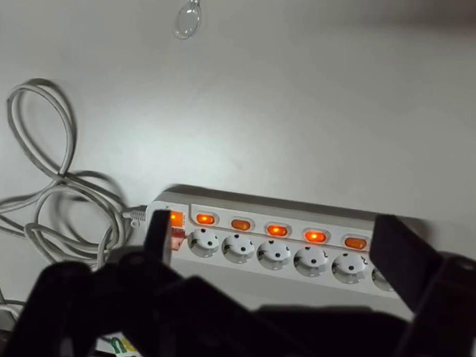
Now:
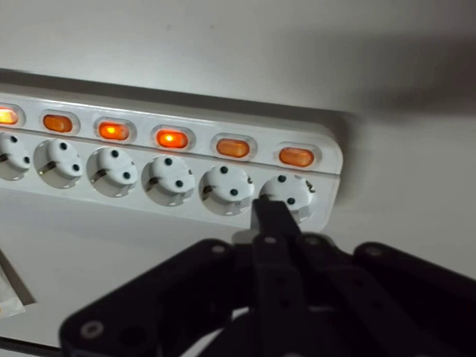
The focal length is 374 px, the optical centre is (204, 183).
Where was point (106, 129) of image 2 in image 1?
[273, 229]
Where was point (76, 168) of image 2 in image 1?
[243, 249]
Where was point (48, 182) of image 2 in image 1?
[228, 259]
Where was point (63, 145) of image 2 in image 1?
[236, 235]
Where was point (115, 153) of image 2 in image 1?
[271, 241]
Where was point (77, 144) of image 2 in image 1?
[252, 237]
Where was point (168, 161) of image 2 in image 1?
[307, 247]
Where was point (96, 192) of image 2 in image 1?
[261, 266]
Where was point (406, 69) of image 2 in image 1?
[464, 196]
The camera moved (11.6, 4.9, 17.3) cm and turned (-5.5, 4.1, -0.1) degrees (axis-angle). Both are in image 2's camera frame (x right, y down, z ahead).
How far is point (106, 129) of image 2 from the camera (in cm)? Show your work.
Match in image 1: (273, 229)
Lens distortion: small
Without the rotation = (273, 229) rotated by (5.5, -4.1, 0.1) degrees = (245, 193)
Parallax in x = 245 - 106 = 139 px
Pixels from centre = 245 - 204 = 41 px
Depth = (focal length * move right - pixels from centre * move ahead) / parallax = (374 * 11.6 - 41 * 17.3) / 139 = (4338.4 - 709.3) / 139 = 3629.1 / 139 = 26.1 cm
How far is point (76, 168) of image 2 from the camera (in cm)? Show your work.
Match in image 1: (243, 249)
Lens distortion: small
Without the rotation = (243, 249) rotated by (5.5, -4.1, 0.1) degrees = (216, 212)
Parallax in x = 216 - 76 = 140 px
Pixels from centre = 216 - 204 = 12 px
Depth = (focal length * move right - pixels from centre * move ahead) / parallax = (374 * 11.6 - 12 * 17.3) / 140 = (4338.4 - 207.6) / 140 = 4130.8 / 140 = 29.5 cm
